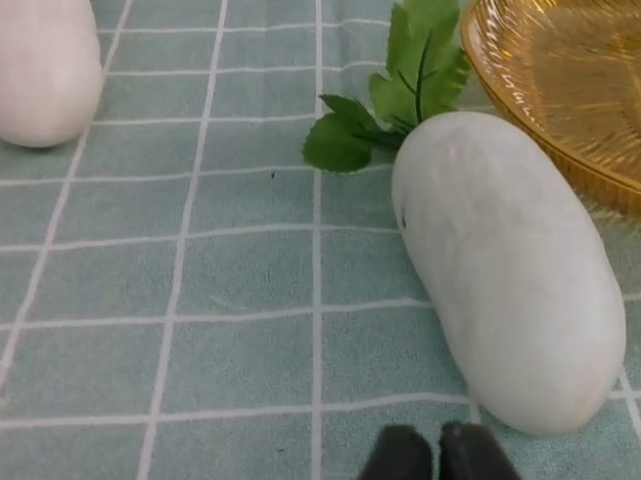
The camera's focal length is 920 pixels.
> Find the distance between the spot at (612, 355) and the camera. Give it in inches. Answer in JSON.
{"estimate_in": 9.2}
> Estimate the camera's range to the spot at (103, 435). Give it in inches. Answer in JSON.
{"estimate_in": 10.6}
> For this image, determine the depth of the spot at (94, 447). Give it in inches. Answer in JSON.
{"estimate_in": 10.5}
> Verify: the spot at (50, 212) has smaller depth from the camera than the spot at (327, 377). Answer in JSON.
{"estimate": false}
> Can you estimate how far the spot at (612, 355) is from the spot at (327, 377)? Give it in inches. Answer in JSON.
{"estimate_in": 3.4}
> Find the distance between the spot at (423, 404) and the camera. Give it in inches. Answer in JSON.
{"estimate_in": 10.5}
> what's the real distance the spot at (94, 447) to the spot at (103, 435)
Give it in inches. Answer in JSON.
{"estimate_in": 0.2}
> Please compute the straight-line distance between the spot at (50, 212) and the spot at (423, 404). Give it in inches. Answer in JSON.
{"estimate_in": 6.4}
